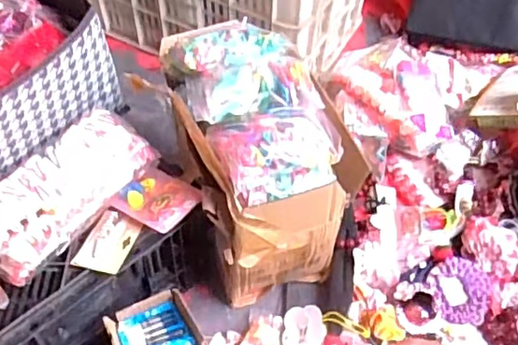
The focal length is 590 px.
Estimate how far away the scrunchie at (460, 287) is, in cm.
89.0
